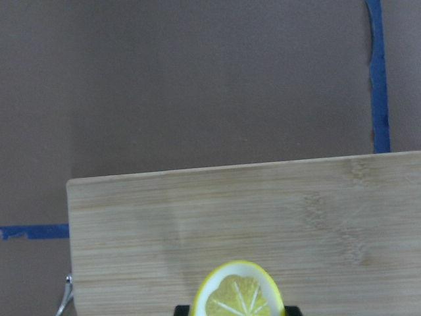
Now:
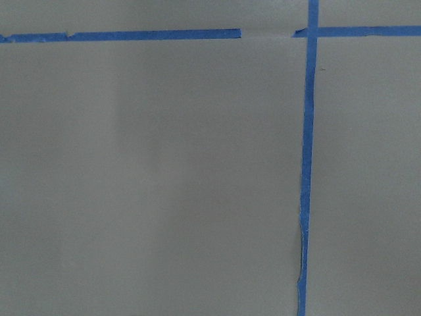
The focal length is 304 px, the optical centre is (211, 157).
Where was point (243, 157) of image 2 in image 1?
out of view
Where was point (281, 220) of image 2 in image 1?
out of view
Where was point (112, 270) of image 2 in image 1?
[75, 36]
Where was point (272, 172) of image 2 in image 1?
out of view
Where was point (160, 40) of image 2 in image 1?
out of view
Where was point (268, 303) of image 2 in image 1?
[323, 46]
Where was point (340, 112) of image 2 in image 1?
out of view
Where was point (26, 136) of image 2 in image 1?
out of view
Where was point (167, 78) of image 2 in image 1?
out of view
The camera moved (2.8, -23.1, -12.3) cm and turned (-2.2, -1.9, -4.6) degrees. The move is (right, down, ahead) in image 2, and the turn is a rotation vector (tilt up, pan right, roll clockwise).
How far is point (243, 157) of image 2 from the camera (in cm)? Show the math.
In image 1: out of view, so can't triangulate
Estimated depth: about 32.0 cm
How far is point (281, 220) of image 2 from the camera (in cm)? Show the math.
In image 1: out of view, so can't triangulate
Estimated depth: about 31.7 cm
